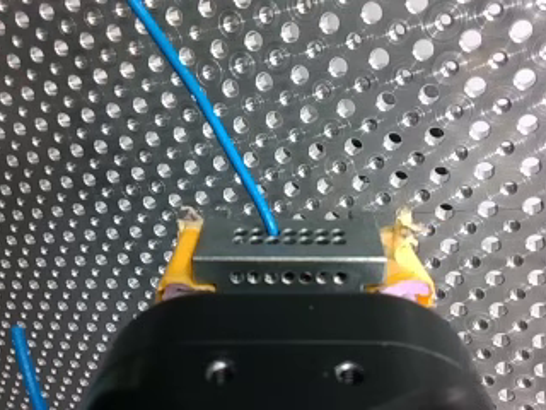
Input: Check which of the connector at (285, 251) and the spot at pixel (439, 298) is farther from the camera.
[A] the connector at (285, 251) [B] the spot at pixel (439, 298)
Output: [B] the spot at pixel (439, 298)
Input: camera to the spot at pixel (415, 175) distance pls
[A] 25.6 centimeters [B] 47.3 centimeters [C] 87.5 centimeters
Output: [A] 25.6 centimeters
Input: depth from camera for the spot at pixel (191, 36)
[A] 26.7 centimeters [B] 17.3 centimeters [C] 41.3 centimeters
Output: [A] 26.7 centimeters
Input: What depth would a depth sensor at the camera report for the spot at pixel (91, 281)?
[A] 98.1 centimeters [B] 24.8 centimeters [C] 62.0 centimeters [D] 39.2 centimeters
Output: [D] 39.2 centimeters
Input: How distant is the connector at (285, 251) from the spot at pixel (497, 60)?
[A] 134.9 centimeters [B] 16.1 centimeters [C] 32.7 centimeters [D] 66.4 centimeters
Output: [B] 16.1 centimeters
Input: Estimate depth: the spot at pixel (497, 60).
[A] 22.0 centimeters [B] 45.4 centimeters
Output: [A] 22.0 centimeters
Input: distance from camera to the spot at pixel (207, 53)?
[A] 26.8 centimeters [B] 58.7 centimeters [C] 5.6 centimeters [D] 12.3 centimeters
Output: [A] 26.8 centimeters
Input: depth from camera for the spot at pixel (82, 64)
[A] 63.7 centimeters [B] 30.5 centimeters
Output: [B] 30.5 centimeters
